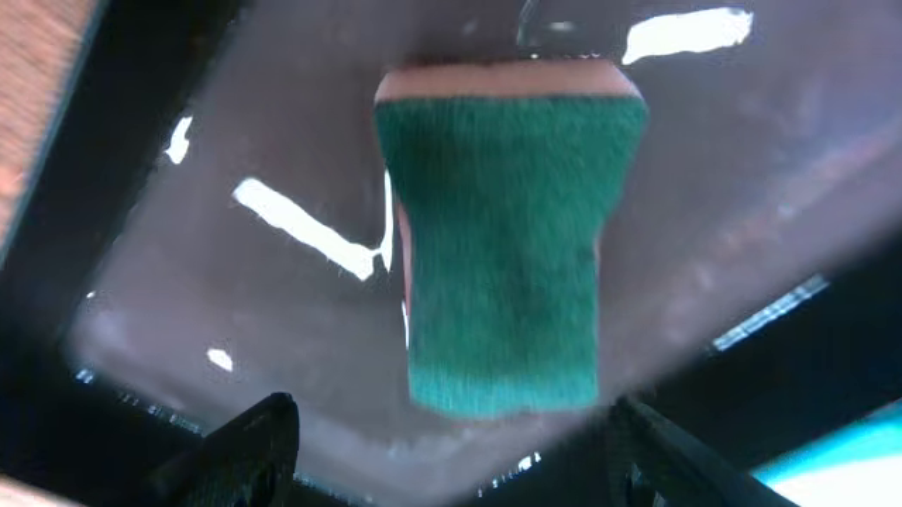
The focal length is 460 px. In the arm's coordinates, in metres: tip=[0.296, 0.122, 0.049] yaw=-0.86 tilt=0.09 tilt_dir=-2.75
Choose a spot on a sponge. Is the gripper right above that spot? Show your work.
Sponge: at (509, 241)
Where the gripper would land: (452, 326)
Error right in the image ≈ 0.012 m
Error up in the image ≈ 0.025 m
Image right, in the arm's axes = (cos(yaw), sin(yaw)) = (cos(-0.86), sin(-0.86)) = (0.652, -0.758)
Image up, in the arm's axes = (-sin(yaw), cos(yaw)) = (0.758, 0.652)
Move = error right × image right + error up × image up = 0.012 × (0.652, -0.758) + 0.025 × (0.758, 0.652) = (0.027, 0.007) m
Target = tip + move = (0.296, 0.122) + (0.027, 0.007) = (0.323, 0.129) m
Distance to move = √(0.027² + 0.007²) = 0.028 m
Lined up (within 0.02 m)? 0.028 ≥ 0.02, so no
